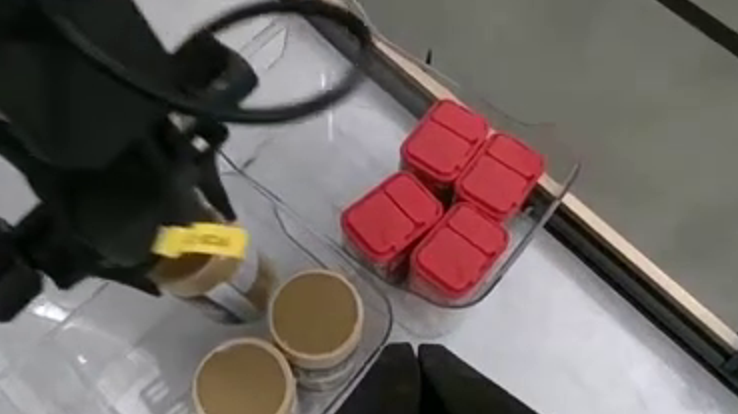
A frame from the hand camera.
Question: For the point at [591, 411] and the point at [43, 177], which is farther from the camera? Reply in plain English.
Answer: I think the point at [591, 411].

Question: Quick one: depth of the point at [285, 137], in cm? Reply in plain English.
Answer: 58.9 centimetres.

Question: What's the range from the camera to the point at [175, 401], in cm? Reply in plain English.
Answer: 47.4 centimetres, roughly.

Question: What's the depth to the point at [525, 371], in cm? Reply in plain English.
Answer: Looks like 49.6 centimetres.

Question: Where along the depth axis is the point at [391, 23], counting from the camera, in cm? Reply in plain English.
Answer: Around 184.4 centimetres.

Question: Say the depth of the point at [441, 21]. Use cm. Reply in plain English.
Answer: Somewhere near 185.6 centimetres.

